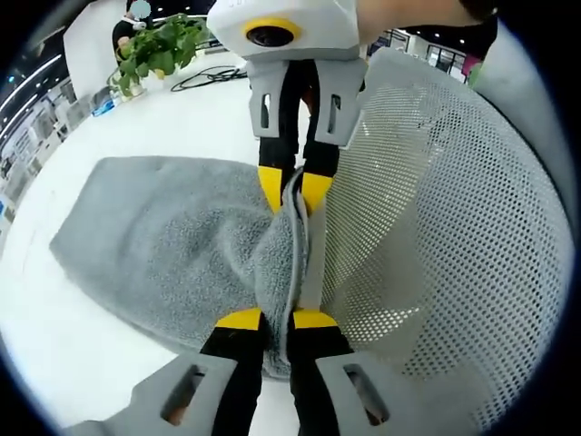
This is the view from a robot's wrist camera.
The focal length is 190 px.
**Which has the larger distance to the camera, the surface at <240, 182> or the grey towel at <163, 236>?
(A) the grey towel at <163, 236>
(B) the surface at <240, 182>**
(B)

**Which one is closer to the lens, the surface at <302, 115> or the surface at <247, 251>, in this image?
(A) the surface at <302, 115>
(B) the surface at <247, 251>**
(B)

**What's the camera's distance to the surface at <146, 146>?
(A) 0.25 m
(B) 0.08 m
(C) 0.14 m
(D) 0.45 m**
(A)

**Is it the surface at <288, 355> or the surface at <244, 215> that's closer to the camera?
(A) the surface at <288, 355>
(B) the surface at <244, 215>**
(A)

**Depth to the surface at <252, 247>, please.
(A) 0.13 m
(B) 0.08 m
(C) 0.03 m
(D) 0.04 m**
(A)

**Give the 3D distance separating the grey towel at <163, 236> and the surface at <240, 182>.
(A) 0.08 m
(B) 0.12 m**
(A)

